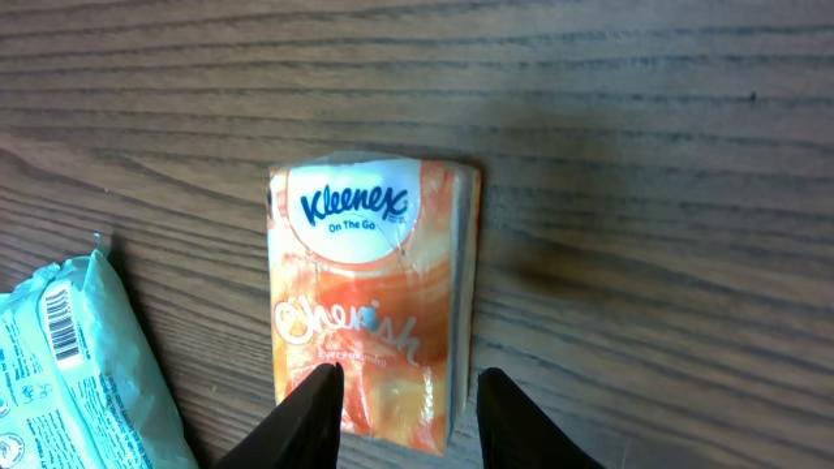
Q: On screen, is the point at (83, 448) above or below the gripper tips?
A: Below
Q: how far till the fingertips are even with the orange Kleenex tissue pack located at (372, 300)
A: 1.6 cm
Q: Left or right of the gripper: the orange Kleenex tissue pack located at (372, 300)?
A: Left
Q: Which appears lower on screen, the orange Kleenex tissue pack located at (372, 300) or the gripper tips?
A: The gripper tips
